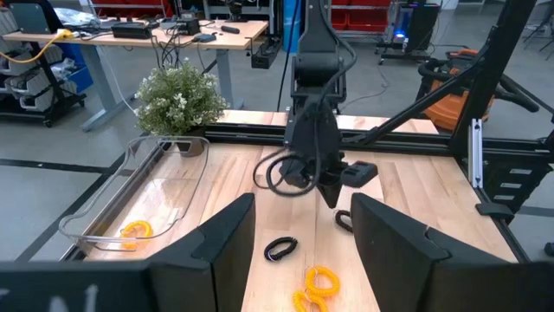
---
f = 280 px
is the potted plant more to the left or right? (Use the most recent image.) left
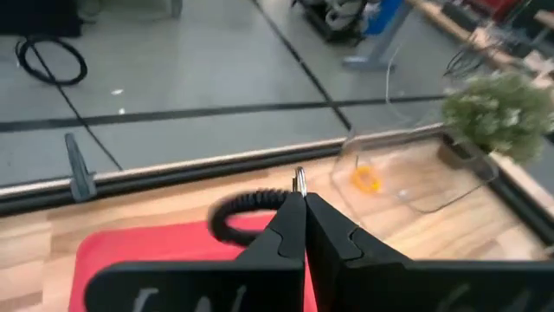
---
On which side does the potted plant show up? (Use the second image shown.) right
